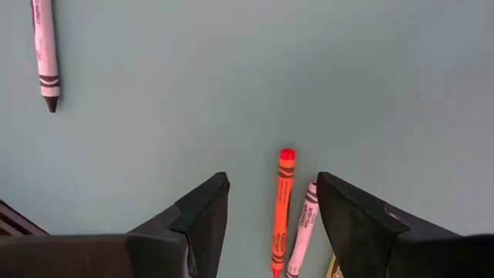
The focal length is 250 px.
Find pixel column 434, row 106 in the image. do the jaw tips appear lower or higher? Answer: lower
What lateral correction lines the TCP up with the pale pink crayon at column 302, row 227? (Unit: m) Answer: right by 0.022 m
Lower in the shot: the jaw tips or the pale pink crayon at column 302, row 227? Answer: the pale pink crayon at column 302, row 227
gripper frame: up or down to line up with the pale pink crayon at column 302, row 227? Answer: down
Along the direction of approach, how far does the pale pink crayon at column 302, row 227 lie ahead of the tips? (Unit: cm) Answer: 2.9 cm
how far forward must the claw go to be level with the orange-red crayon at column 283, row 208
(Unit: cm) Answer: 2.8 cm
